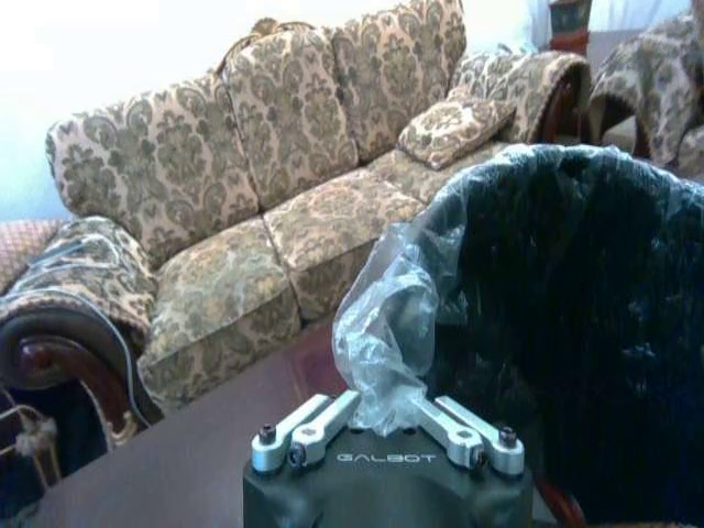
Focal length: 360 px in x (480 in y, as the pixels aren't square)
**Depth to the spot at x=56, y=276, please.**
It's roughly 1125mm from the lens.

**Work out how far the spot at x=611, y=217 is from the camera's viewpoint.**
Estimated at 229mm.

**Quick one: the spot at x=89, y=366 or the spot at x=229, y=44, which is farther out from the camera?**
I think the spot at x=229, y=44.

